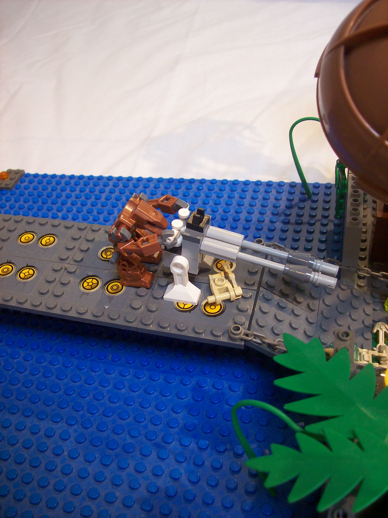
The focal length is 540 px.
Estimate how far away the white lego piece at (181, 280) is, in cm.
24.2
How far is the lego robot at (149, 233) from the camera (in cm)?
24.9
